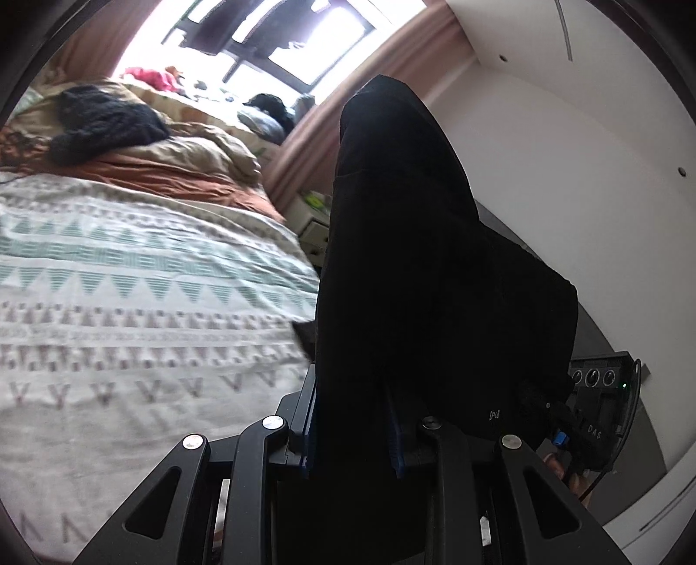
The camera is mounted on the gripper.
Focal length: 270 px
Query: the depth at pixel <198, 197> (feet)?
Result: About 2.5 feet
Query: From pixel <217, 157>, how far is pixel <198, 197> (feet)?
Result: About 1.0 feet
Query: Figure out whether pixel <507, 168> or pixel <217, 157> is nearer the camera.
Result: Pixel <217, 157>
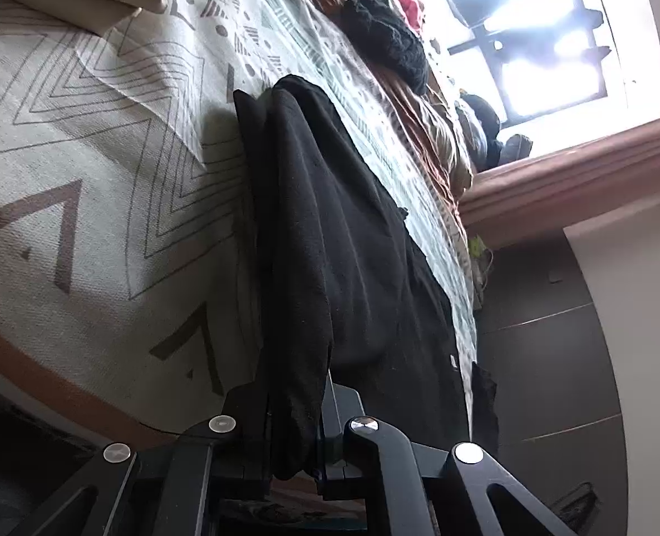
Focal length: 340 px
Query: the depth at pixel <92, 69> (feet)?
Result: About 0.4 feet
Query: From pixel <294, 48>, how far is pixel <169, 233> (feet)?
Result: About 1.4 feet
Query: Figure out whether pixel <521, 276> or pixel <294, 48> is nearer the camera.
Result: Pixel <294, 48>
